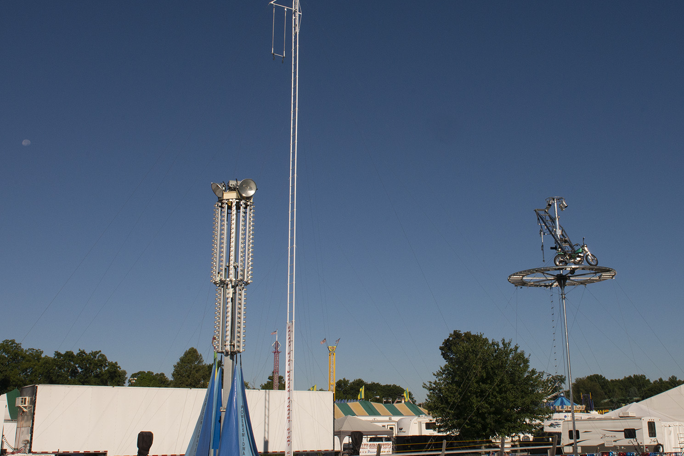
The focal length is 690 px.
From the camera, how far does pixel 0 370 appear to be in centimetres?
7620

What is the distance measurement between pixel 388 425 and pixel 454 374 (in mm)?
12338

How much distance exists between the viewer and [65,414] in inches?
1143

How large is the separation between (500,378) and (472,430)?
3.13 meters

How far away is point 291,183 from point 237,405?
27.4ft

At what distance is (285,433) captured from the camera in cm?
3322

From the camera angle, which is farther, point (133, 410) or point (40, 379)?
point (40, 379)

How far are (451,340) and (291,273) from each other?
55.8 metres

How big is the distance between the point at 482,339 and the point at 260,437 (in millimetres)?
14331

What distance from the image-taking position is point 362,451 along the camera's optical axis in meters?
35.5

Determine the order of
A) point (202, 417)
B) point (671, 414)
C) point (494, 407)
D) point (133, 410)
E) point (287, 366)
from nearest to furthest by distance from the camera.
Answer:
point (202, 417) → point (287, 366) → point (133, 410) → point (494, 407) → point (671, 414)

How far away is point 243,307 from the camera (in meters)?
17.9

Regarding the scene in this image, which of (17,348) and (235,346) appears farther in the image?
(17,348)

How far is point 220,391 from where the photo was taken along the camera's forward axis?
1711 cm

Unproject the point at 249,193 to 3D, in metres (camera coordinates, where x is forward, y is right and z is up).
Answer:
(18.41, -2.43, 0.93)

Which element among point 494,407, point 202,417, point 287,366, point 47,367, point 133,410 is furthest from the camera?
point 47,367

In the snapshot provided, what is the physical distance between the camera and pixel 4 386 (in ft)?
248

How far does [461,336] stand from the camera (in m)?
73.6

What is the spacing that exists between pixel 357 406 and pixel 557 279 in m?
22.4

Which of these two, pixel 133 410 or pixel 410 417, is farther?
pixel 410 417

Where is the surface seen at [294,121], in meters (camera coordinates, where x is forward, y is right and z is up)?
(23.36, -1.59, 3.60)

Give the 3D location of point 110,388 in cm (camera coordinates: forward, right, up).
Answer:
(3034, -973, -674)

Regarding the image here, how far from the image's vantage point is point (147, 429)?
30627 mm
